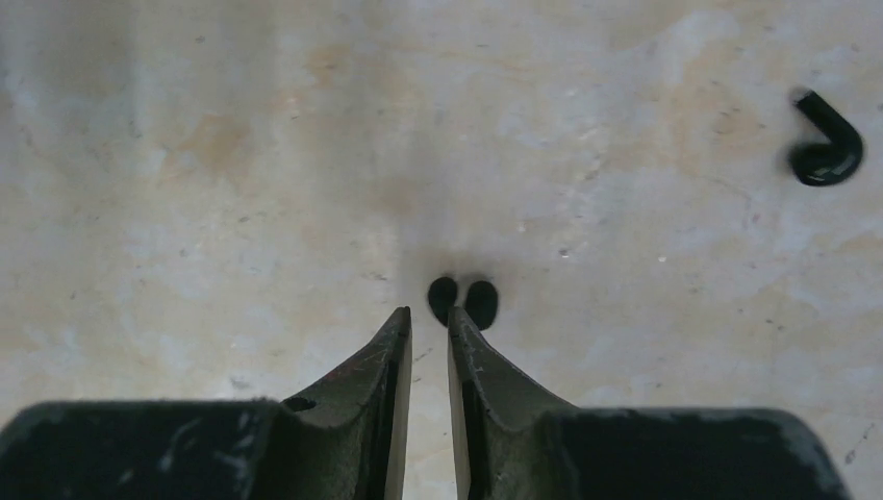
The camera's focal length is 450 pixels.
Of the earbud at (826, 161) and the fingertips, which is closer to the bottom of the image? the fingertips
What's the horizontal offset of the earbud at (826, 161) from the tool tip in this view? 13 cm right
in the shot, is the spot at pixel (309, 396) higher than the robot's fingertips no
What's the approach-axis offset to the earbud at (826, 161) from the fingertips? 3 cm
